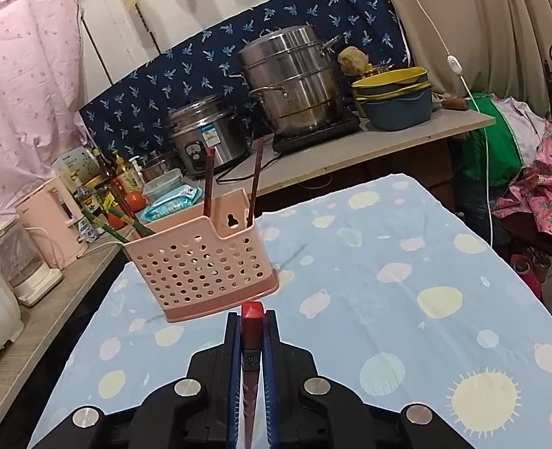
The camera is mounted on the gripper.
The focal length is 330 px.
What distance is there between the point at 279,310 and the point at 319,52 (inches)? Around 31.3 inches
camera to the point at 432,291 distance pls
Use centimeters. Around 35.1 centimeters
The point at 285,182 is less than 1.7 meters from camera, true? Yes
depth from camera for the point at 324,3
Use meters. Around 1.083 meters
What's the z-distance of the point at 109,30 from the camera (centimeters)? Around 121.6 centimeters
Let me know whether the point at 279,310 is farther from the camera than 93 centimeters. No
